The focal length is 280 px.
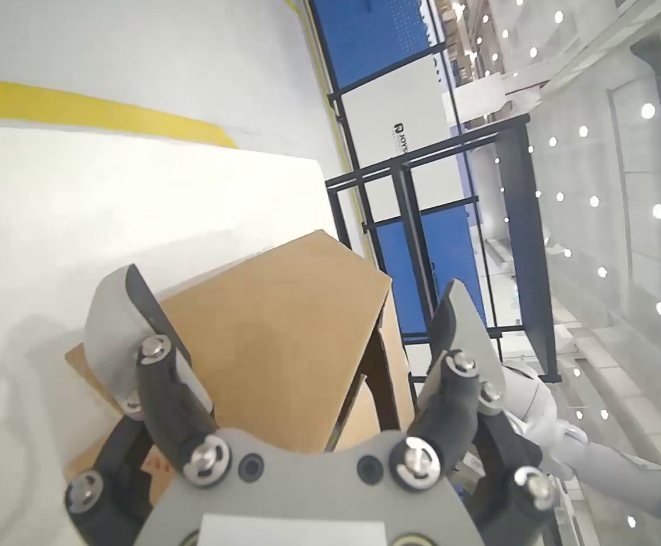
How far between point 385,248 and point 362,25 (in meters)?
2.097

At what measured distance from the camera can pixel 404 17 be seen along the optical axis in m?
2.369

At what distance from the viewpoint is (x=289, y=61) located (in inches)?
80.72

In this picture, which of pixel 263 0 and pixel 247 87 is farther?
pixel 263 0

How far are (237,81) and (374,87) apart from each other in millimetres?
1657

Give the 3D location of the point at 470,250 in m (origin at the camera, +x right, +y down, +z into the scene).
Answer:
(1.388, -0.226, 2.839)

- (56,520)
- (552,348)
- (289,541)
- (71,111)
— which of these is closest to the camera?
(289,541)

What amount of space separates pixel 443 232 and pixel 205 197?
2.878 metres

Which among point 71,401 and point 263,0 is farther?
point 263,0

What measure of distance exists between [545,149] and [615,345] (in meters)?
3.534

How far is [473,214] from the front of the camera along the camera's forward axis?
9.065 ft

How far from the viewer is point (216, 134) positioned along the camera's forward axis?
1.231 metres

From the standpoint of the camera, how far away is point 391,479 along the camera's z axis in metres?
0.059

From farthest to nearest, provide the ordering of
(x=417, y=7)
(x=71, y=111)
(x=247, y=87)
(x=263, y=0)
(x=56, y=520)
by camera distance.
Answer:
(x=417, y=7) > (x=263, y=0) > (x=247, y=87) > (x=71, y=111) > (x=56, y=520)

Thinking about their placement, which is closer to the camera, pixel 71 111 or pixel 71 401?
pixel 71 401

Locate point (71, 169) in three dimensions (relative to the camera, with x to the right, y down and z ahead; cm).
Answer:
(-19.0, -7.6, 18.3)

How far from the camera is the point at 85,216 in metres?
0.189

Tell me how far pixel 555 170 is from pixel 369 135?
171.68 inches

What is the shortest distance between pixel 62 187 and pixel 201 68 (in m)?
1.403

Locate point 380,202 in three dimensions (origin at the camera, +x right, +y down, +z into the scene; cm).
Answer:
(52.4, -74.9, 299.7)

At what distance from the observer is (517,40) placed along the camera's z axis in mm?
4468

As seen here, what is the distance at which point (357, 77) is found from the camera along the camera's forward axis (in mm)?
2616

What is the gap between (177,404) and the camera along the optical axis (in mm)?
70
